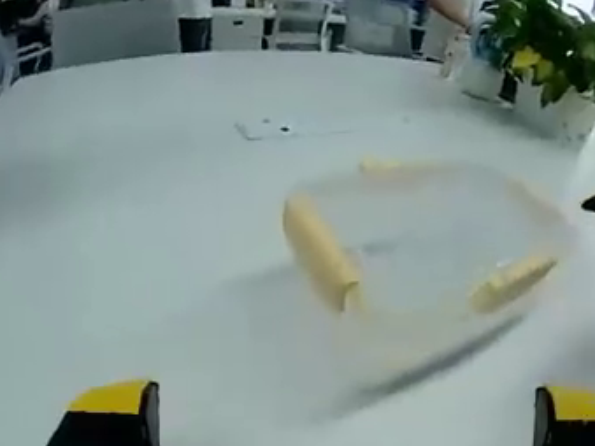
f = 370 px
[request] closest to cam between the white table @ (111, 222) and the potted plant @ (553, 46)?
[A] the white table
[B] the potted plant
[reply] A
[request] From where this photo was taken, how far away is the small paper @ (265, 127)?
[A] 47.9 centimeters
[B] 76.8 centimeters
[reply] A
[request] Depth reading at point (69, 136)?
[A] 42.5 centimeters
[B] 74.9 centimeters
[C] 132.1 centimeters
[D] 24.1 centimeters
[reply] A
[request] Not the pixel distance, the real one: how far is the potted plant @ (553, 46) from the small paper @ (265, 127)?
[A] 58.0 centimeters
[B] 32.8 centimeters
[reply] A
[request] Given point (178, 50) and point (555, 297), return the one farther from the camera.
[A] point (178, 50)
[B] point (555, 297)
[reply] A
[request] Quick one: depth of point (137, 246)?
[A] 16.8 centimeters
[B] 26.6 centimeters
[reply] B
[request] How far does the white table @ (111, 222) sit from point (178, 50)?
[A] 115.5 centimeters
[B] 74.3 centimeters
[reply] A
